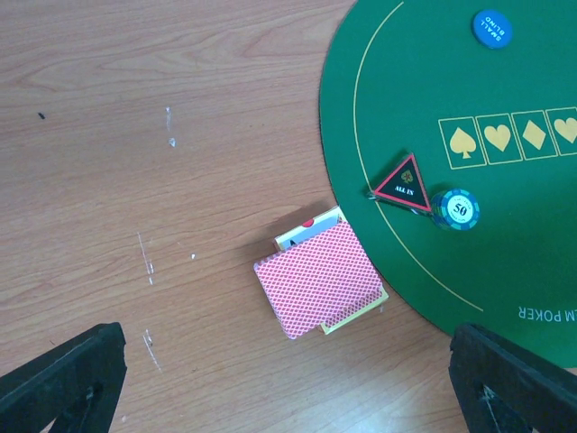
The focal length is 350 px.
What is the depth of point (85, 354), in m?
0.08
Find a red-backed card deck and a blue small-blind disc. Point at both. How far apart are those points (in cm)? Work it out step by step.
Red-backed card deck: at (319, 281), depth ≈ 28.8 cm
Blue small-blind disc: at (491, 26), depth ≈ 40.1 cm
Difference across the image ≈ 34.4 cm
Depth difference = 40.1 − 28.8 = 11.3 cm
Straight-line distance = √(difference across the image² + depth difference²) = √(34.4² + 11.3²) = 36.2 cm
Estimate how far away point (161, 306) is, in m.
0.29
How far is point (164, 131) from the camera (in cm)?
32.4
